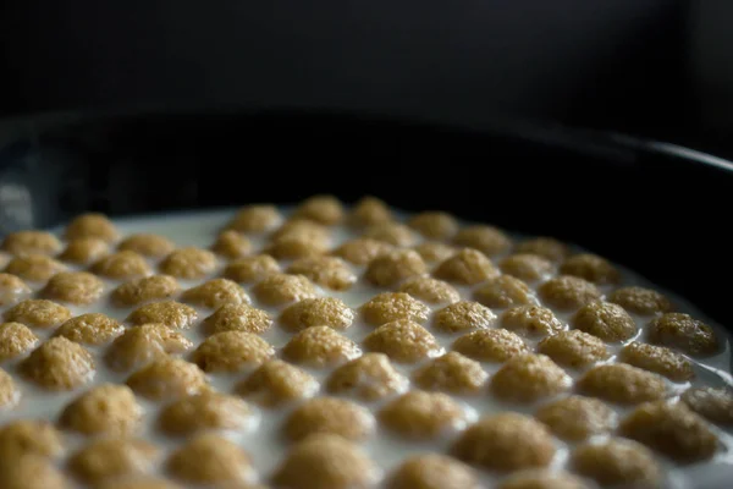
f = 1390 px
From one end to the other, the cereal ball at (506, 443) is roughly 1.2 centimetres.
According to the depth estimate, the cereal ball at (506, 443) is 17.0 centimetres from the camera.
